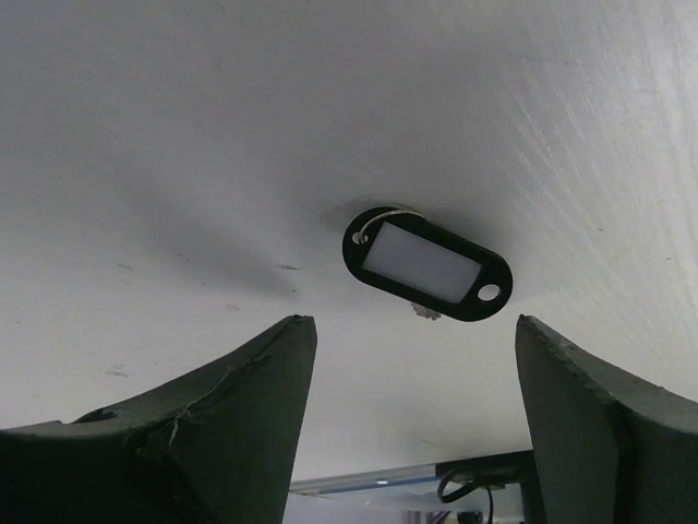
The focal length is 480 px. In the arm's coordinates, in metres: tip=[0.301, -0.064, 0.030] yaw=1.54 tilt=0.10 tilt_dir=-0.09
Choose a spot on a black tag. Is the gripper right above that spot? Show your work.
Black tag: pixel (426, 264)
Going straight down, the gripper lands at: (414, 292)
Offset right in the picture: about 0.004 m
Offset up in the picture: about 0.028 m
Picture right, in the arm's axes = (cos(yaw), sin(yaw)) = (cos(1.54), sin(1.54)) = (0.031, 1.000)
Picture up, in the arm's axes = (-sin(yaw), cos(yaw)) = (-1.000, 0.031)
Move = offset right * picture right + offset up * picture up = 0.004 * (0.031, 1.000) + 0.028 * (-1.000, 0.031) = (-0.028, 0.005) m
New position = tip + move = (0.301, -0.064) + (-0.028, 0.005) = (0.273, -0.059) m
Distance to move = sqrt((-0.028)^2 + 0.005^2) = 0.028 m
Lined up (within 0.02 m)? 0.028 >= 0.02, so no
